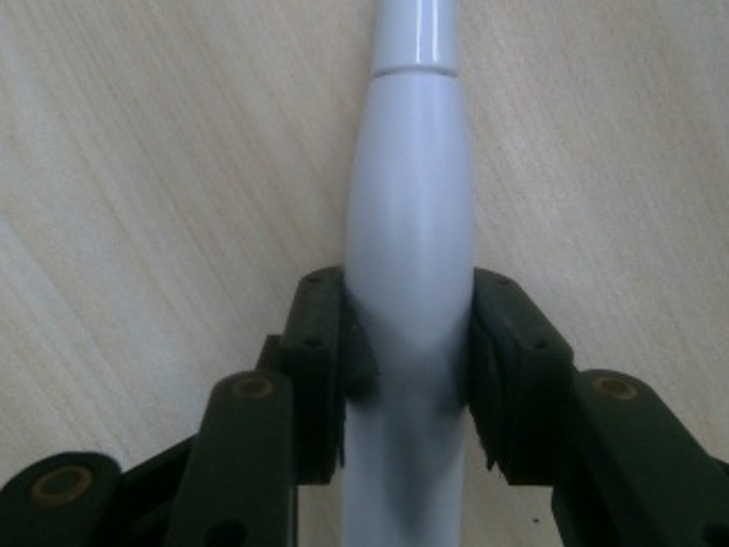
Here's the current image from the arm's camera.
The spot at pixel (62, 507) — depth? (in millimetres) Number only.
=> 53
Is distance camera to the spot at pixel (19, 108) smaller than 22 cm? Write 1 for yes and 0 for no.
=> 1
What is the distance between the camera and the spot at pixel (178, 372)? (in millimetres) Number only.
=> 120
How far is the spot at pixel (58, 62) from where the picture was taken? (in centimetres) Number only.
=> 10.5
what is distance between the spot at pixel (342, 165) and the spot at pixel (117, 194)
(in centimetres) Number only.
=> 5.2
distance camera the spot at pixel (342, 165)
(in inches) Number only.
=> 4.4
